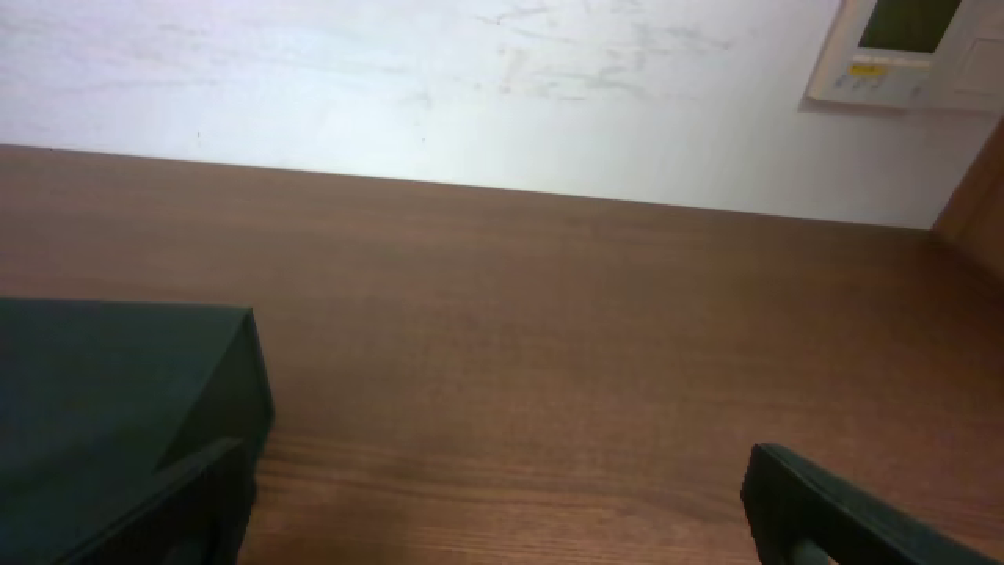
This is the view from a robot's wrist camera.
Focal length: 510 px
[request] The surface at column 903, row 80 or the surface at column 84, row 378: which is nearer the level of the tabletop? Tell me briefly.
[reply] It's the surface at column 84, row 378.
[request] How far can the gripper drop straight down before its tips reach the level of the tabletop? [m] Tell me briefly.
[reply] I'd estimate 0.167 m.
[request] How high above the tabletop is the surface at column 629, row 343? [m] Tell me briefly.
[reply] Its height is 0.000 m.
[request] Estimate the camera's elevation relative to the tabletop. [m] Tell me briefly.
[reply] It's 0.248 m up.
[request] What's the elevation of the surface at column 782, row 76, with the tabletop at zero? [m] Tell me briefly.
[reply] It's 0.159 m up.
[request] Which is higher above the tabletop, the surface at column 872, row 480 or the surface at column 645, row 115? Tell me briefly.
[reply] The surface at column 645, row 115 is higher.
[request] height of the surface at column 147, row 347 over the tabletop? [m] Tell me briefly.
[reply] Its height is 0.083 m.
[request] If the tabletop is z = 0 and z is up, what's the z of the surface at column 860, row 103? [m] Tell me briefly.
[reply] Its height is 0.143 m.
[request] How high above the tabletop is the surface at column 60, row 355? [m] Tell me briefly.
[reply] It's 0.084 m up.
